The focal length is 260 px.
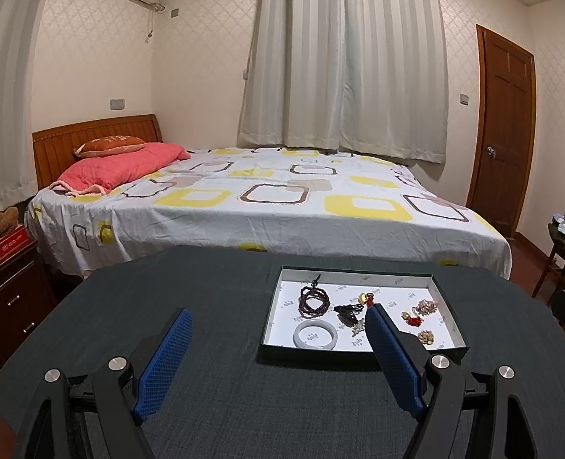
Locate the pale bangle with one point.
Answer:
[315,336]

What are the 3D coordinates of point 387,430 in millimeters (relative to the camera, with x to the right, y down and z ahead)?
(133, 247, 227)

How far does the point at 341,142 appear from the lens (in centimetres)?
190.3

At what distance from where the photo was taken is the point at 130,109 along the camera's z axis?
1.731 meters

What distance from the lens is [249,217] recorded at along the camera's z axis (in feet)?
2.341

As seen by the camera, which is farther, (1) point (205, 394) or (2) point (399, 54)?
(2) point (399, 54)

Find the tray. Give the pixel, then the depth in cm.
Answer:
(272,352), 33.3 cm

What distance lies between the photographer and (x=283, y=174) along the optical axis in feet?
3.879

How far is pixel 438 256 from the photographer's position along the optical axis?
0.641 m

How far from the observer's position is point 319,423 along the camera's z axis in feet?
0.810

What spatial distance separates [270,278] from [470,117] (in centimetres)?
226.5

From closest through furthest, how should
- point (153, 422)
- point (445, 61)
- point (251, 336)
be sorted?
1. point (153, 422)
2. point (251, 336)
3. point (445, 61)

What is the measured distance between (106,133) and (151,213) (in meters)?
1.280

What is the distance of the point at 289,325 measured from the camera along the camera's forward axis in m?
0.411

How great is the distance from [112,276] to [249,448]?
0.510 m

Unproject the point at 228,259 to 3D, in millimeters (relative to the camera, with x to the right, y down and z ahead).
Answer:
(-134, 75, 628)

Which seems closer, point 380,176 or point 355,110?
point 380,176

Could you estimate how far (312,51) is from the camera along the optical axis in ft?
5.308

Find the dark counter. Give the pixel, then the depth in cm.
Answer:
(234,444), 21.7 cm

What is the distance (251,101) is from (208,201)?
139.6 centimetres
